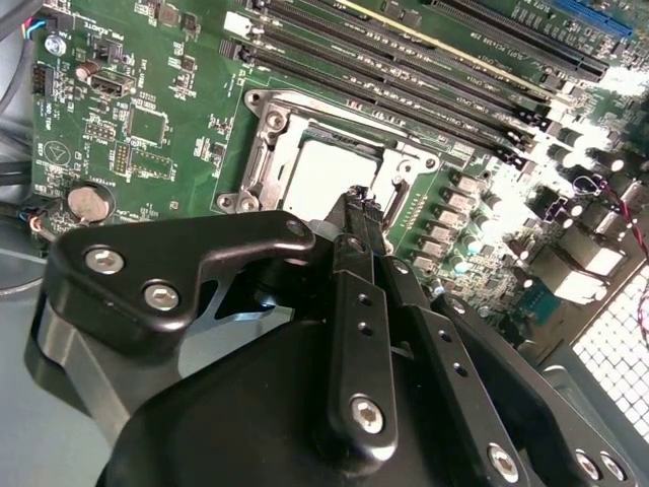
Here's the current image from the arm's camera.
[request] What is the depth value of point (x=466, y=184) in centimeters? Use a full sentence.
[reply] From where the picture was taken, point (x=466, y=184) is about 20.9 cm away.
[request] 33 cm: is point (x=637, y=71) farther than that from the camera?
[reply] no
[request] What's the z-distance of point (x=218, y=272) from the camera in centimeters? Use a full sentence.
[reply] In this image, the depth of point (x=218, y=272) is roughly 9.2 cm.
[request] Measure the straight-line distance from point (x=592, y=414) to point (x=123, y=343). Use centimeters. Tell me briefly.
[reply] Point (x=592, y=414) and point (x=123, y=343) are 22.9 cm apart.
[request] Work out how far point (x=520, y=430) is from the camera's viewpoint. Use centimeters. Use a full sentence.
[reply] From the look of it, point (x=520, y=430) is 9.3 cm from the camera.
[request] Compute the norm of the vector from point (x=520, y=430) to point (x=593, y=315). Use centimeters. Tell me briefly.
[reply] Straight-line distance, point (x=520, y=430) to point (x=593, y=315): 16.6 cm.
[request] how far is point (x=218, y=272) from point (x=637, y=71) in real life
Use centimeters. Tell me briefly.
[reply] The Euclidean distance from point (x=637, y=71) to point (x=218, y=272) measures 22.0 cm.
